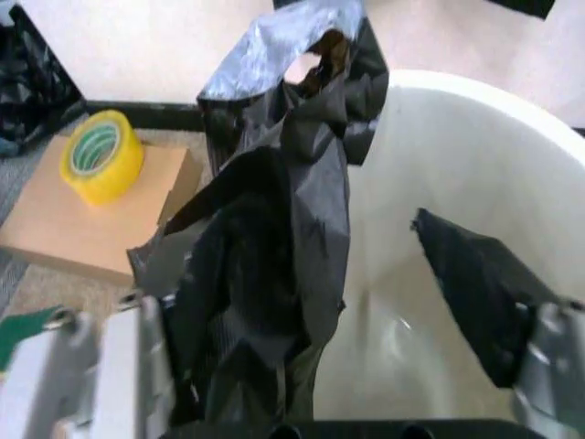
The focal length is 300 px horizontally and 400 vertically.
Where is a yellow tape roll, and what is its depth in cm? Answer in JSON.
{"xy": [86, 165], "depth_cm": 51.2}
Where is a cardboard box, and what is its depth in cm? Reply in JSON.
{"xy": [64, 233], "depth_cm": 48.5}
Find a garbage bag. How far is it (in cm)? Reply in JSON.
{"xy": [37, 91], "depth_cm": 64.7}
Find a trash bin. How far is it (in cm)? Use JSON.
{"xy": [466, 151], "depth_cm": 21.9}
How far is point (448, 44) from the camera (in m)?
0.382
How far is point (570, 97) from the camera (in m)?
0.390
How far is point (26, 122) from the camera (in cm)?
63.9
